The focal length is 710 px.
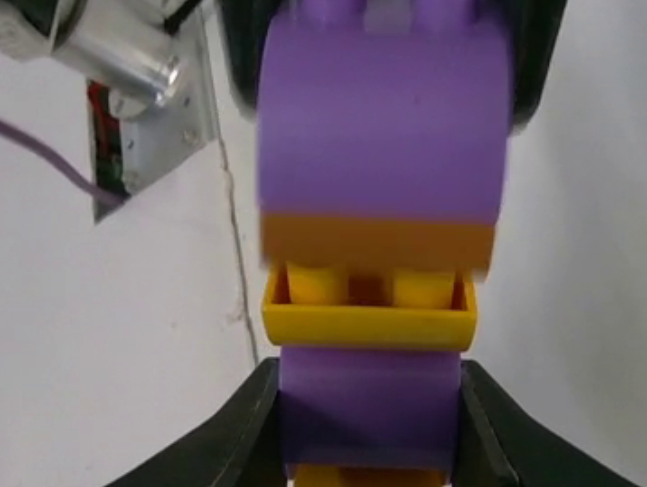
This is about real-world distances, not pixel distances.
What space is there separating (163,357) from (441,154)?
382 millimetres

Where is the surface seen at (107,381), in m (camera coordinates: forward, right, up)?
(0.476, -0.141, -0.091)

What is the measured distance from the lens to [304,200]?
0.097m

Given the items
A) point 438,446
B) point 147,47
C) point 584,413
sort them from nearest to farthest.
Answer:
point 438,446 < point 584,413 < point 147,47

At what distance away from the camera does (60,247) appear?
55.7cm

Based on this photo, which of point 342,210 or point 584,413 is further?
point 584,413

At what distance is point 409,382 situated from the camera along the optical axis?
0.394 feet

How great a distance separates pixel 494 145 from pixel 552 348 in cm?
22.6

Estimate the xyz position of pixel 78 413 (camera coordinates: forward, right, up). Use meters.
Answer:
(0.487, -0.164, -0.115)

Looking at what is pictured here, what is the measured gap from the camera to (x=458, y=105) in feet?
0.299

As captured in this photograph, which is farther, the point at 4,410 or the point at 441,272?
the point at 4,410

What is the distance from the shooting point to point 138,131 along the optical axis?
0.525 m

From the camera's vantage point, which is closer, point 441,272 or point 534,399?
point 441,272

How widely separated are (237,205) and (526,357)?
214 mm

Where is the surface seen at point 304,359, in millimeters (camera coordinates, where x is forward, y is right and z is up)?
(121, -3, -20)

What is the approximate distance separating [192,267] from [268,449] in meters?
0.351

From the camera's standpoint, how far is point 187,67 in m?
0.504

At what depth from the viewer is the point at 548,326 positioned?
0.299 m

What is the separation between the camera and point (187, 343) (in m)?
0.437

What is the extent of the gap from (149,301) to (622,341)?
0.995 ft

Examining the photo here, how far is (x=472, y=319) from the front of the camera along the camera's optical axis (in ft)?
0.352

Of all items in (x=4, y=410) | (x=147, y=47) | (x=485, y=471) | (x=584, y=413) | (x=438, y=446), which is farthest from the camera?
(x=4, y=410)

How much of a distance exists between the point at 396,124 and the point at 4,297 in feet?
1.867
